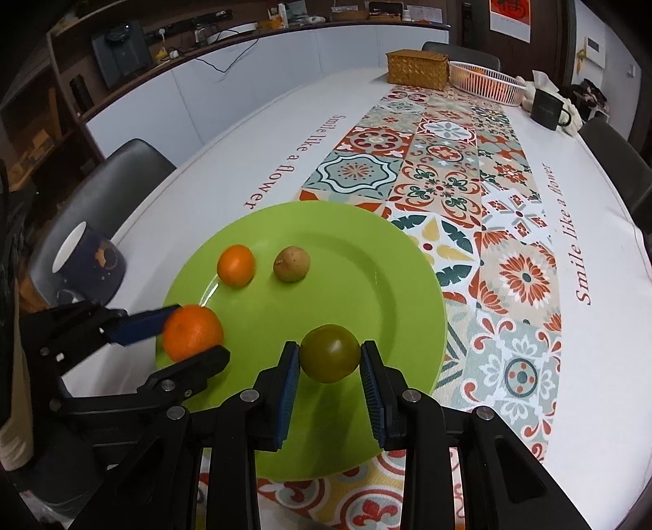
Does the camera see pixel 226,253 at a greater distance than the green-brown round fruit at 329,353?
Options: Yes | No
Yes
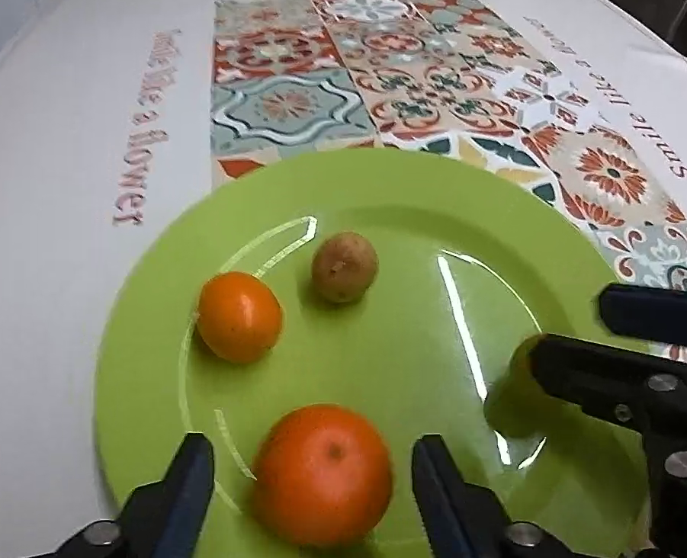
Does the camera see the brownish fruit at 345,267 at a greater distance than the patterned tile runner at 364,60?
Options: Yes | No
No
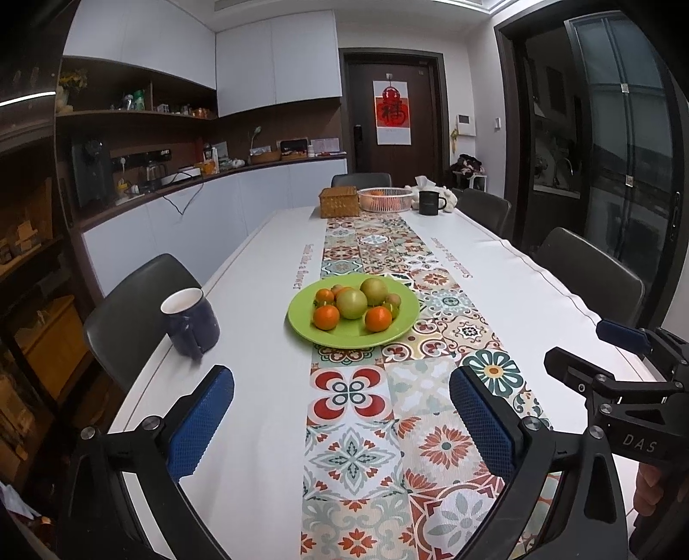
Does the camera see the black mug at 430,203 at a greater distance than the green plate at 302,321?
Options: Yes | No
Yes
